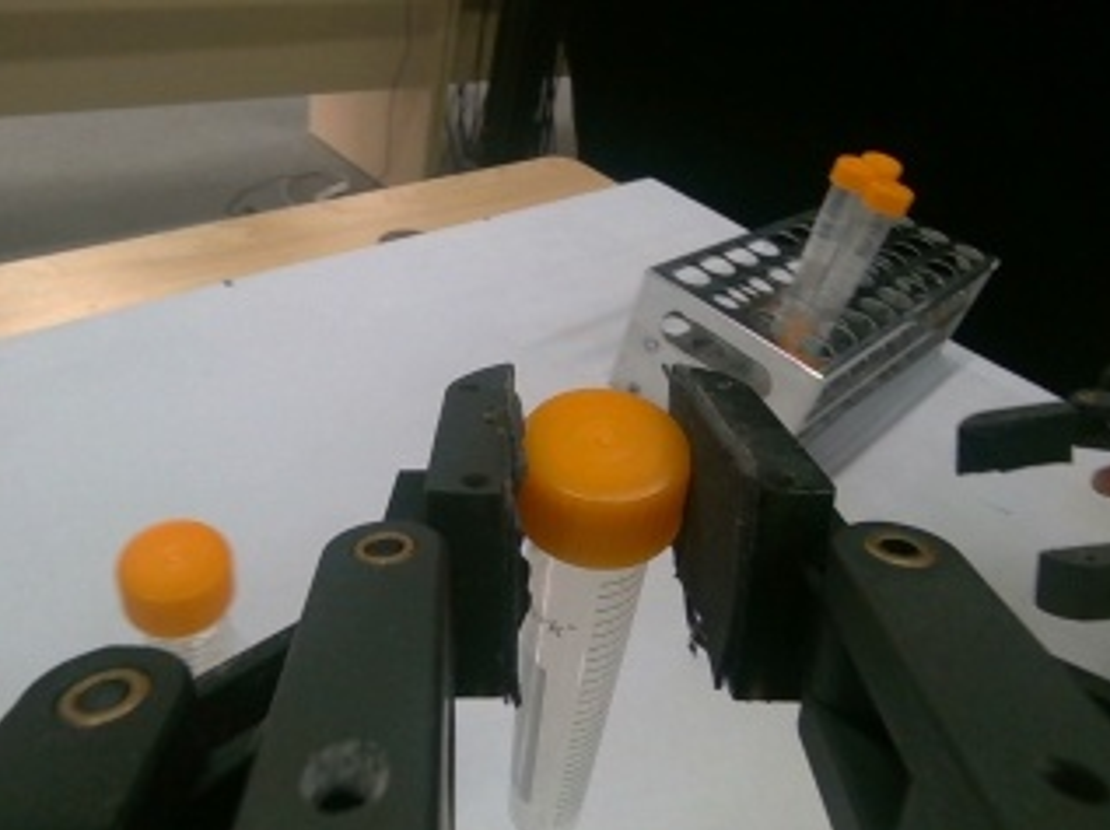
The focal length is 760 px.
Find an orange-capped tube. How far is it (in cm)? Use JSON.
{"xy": [604, 443], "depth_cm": 9.4}
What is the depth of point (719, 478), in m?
0.09
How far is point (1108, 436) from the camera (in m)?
0.27
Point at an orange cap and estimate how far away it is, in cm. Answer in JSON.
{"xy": [176, 551], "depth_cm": 14.5}
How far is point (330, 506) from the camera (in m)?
0.32
